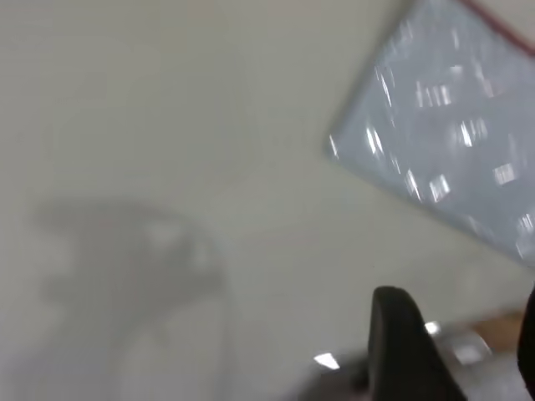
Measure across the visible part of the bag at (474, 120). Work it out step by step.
Actual span ≈ 21.0 cm
Opposite edges: (426, 208), (516, 44)
Span in the image = √((516 - 426)² + (208 - 44)²) = 187 px
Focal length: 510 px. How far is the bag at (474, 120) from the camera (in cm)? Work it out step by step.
Depth = focal length × actual span / span in the image = 510 × 21.0 / 187 = 57.3 cm
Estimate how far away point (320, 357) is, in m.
0.506
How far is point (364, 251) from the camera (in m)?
0.520
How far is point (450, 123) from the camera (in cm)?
54.7
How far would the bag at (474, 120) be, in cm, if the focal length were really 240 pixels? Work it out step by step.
Depth = focal length × actual span / span in the image = 240 × 21.0 / 187 = 27.0 cm
